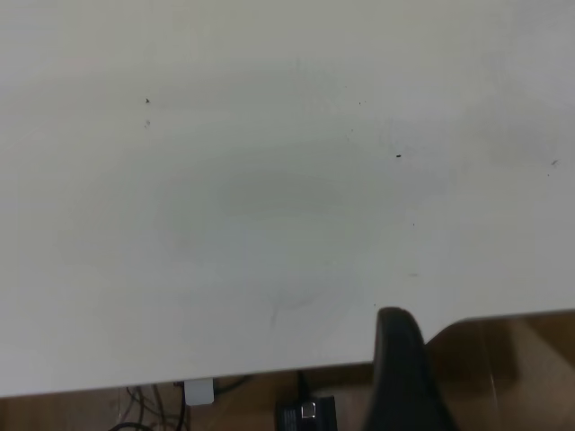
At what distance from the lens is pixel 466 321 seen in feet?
1.343

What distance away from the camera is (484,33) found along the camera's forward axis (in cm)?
47.7

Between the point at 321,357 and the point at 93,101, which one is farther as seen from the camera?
the point at 93,101

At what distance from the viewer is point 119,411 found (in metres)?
1.309

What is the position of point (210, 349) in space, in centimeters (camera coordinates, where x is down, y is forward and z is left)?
(9.3, 40.0, 6.0)

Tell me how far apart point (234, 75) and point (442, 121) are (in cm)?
17.8

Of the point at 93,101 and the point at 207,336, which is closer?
the point at 207,336

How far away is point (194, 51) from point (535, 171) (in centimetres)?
29.8

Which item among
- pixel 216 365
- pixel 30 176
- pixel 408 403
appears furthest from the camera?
pixel 30 176

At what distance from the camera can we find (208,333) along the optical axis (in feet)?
1.323

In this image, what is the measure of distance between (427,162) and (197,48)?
0.218 meters

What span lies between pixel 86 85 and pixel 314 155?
200 millimetres

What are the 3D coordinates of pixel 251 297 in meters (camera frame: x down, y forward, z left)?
(0.057, 0.411, 0.032)

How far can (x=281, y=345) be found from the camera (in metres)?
0.401

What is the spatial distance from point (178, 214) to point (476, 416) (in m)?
1.132

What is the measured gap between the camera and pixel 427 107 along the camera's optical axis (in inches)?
18.00

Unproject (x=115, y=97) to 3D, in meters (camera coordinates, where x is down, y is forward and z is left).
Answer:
(-0.104, 0.461, 0.148)

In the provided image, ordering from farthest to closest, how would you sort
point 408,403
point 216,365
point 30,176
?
point 30,176 > point 216,365 > point 408,403

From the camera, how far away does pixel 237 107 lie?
0.458 m

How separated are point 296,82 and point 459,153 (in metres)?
0.147

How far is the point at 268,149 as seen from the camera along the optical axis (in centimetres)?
44.7

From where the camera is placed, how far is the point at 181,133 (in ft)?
1.479

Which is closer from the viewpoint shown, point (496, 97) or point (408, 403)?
point (408, 403)
